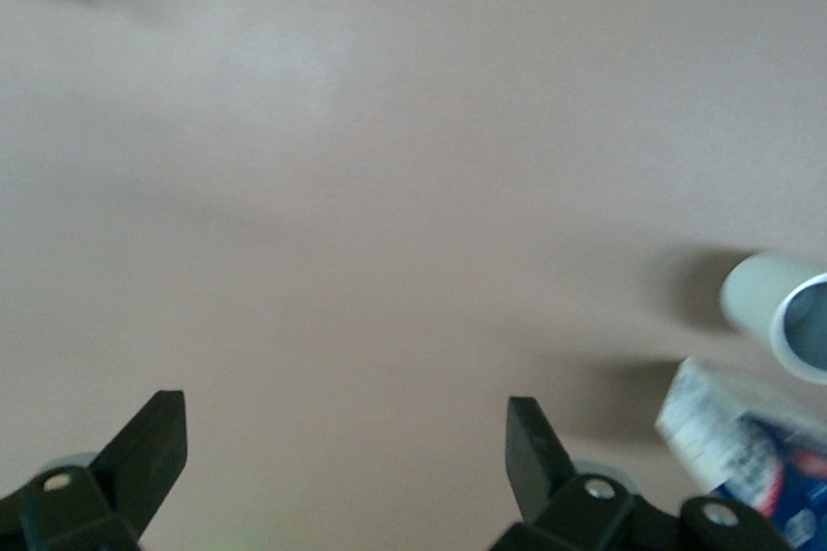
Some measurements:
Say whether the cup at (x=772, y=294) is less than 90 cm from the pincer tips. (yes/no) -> yes
